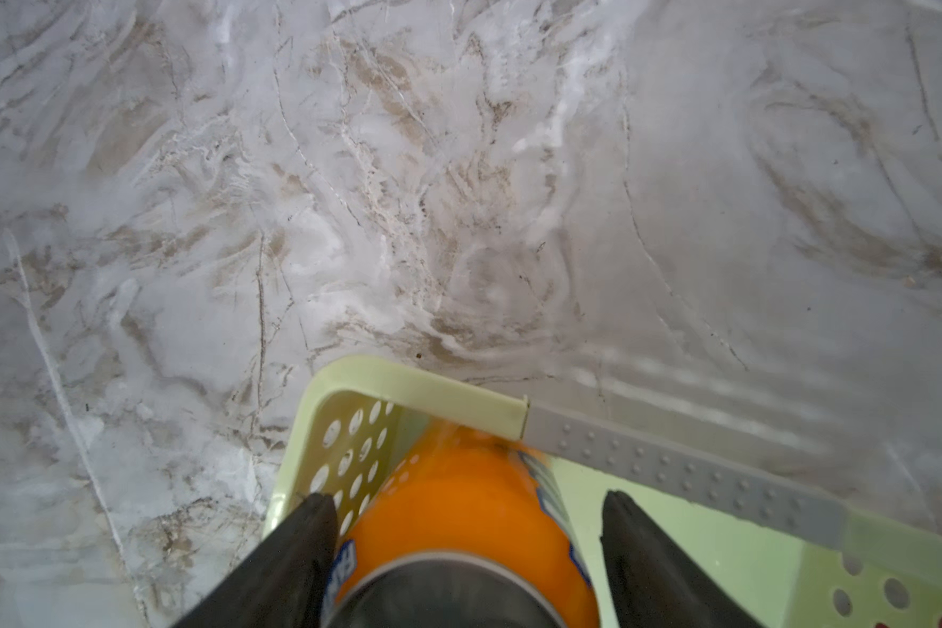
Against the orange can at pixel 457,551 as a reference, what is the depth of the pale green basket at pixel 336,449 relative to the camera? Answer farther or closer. farther
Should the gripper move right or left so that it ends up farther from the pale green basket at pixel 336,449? right
